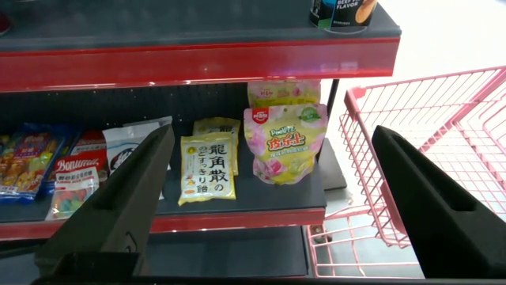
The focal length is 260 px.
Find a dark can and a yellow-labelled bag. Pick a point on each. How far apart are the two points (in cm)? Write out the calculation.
Dark can: at (334, 13), depth ≈ 25.2 cm
Yellow-labelled bag: at (206, 149), depth ≈ 65.2 cm
Gap across the image ≈ 23.9 cm
Depth gap = 65.2 − 25.2 = 40.0 cm
Straight-line distance = √(gap across the image² + depth gap²) = √(23.9² + 40.0²) = 46.6 cm
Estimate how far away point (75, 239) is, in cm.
6.7
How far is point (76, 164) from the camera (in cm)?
62.9
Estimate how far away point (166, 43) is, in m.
0.263
